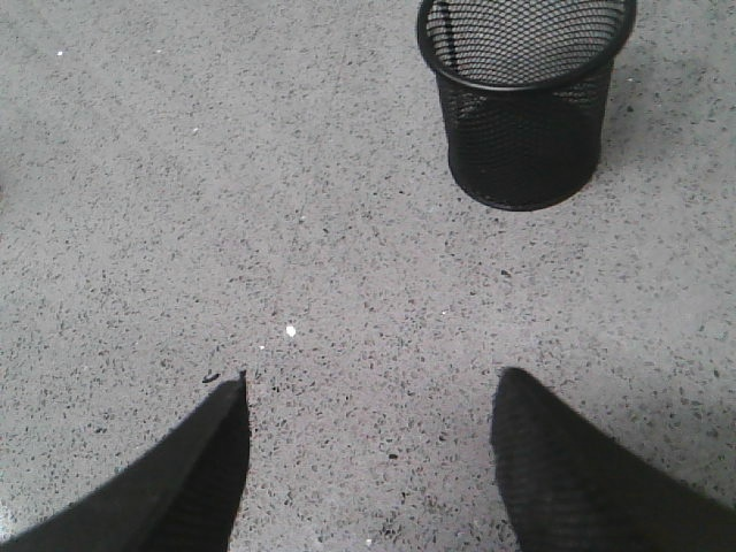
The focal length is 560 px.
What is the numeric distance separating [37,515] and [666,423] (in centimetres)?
30.2

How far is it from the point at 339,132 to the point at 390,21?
98mm

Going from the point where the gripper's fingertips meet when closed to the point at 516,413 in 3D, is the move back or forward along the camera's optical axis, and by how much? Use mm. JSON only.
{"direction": "back", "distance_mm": 18}

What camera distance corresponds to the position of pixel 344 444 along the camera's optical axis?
267 mm

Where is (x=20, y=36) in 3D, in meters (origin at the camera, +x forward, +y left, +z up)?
(0.491, 0.305, 0.197)

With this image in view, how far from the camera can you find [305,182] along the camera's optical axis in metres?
0.346

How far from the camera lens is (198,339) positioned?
311 mm

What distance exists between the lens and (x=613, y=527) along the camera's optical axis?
6.4cm

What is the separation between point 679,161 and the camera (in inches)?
11.56

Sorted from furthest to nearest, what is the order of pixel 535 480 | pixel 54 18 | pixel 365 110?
pixel 54 18
pixel 365 110
pixel 535 480

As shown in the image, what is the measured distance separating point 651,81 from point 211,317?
281 millimetres

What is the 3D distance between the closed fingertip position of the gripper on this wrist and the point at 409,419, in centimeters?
15.5

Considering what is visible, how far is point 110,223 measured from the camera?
36.6cm

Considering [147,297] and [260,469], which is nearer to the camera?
[260,469]

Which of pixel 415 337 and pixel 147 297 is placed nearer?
pixel 415 337

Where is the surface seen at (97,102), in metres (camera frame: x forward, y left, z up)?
(0.425, 0.206, 0.121)

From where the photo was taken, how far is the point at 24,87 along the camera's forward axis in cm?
45.4

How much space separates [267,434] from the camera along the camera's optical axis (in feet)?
0.912

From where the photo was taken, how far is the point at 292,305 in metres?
0.308

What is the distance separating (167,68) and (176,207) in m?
0.132

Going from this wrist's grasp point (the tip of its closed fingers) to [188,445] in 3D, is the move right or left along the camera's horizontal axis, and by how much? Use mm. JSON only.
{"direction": "left", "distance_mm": 29}

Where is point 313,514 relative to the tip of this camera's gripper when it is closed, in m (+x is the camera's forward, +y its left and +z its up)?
(0.139, 0.027, -0.081)

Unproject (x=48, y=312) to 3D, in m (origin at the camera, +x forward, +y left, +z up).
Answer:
(0.344, 0.196, -0.029)

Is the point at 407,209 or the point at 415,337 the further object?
the point at 407,209

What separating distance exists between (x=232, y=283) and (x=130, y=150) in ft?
0.471

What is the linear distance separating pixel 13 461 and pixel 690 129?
0.401 m

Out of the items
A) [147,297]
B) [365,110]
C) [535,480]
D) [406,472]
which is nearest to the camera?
[535,480]
